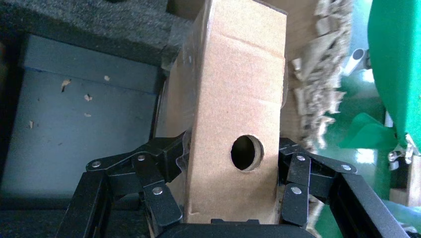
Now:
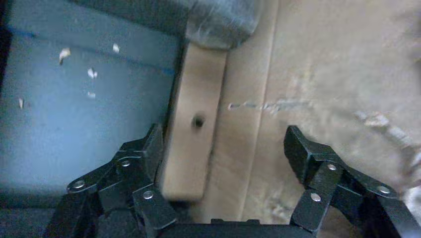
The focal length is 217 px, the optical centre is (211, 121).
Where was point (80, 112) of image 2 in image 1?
[79, 129]
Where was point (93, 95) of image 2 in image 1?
[89, 115]
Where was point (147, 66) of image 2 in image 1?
[133, 90]
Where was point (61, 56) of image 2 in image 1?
[62, 85]
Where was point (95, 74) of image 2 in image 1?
[90, 98]
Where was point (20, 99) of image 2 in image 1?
[30, 121]
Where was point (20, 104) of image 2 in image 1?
[30, 125]
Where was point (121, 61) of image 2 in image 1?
[111, 88]
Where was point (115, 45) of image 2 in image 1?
[106, 76]
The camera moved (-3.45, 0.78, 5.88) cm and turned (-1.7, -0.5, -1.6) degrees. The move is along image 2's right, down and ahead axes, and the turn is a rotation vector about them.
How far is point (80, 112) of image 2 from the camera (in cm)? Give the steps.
Same point in image 1: (79, 129)
Lens distortion: small
With the camera's turn undone = (79, 129) rotated by (1.7, 0.5, 1.6) degrees = (82, 119)
Parallax in y = 119 - 112 = 7 px, too small to triangulate
Depth: about 24.9 cm
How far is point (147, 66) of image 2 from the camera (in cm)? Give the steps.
Same point in image 1: (133, 90)
Lens distortion: small
With the camera's turn undone = (133, 90) rotated by (1.7, 0.5, 1.6) degrees = (136, 81)
Parallax in y = 81 - 66 = 15 px
Pixels from centre = 81 - 121 = -40 px
Depth = (focal length * move down - pixels from centre * move ahead) / parallax = (217 * 0.78 - (-40) * 5.88) / 15 = (169.26 - (-235.2)) / 15 = 404.46 / 15 = 27.0 cm
